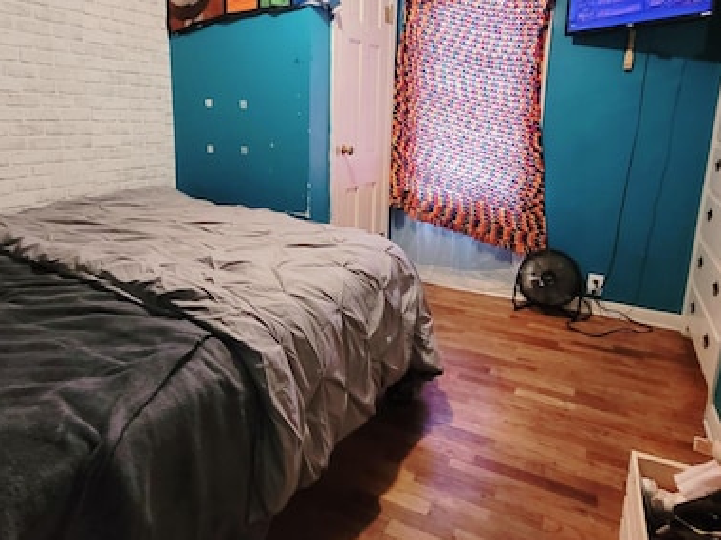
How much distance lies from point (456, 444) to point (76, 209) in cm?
191

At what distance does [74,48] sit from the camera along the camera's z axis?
2.21 metres

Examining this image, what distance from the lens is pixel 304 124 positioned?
2511 millimetres

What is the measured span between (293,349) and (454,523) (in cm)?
82

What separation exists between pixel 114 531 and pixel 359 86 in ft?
8.53

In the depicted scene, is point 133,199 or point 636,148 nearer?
point 133,199

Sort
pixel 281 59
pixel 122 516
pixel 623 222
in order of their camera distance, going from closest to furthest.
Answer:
pixel 122 516 → pixel 281 59 → pixel 623 222

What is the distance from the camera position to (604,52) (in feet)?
9.04

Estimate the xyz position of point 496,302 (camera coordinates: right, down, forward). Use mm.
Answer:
(922, 192, 3319)

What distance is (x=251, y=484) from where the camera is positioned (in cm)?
120

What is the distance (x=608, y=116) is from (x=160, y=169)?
2756 millimetres

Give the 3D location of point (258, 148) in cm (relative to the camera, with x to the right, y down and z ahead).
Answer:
(-58, -71, 267)

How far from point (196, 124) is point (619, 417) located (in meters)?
2.65

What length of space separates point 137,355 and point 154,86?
2163 millimetres

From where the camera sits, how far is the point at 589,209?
10.0 ft

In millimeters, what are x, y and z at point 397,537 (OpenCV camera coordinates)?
(110, 784, 1551)

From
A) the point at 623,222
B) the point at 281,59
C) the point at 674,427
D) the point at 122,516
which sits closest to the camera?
the point at 122,516

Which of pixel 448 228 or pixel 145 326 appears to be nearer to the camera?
pixel 145 326

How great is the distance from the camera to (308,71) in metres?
2.41

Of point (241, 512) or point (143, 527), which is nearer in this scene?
point (143, 527)

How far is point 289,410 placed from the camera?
3.87 ft

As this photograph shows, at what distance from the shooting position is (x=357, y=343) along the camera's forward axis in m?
1.54

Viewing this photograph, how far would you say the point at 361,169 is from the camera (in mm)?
3091
